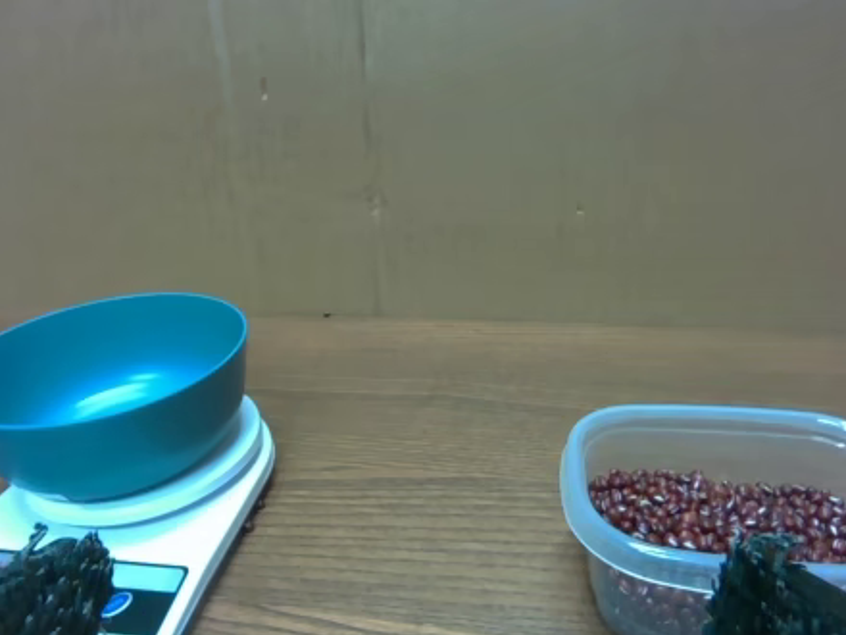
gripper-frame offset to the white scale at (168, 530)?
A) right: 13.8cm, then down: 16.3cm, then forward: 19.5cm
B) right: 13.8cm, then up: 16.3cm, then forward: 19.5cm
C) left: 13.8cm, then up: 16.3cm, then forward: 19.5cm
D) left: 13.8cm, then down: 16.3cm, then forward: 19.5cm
D) left: 13.8cm, then down: 16.3cm, then forward: 19.5cm
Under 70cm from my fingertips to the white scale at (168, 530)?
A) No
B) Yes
B) Yes
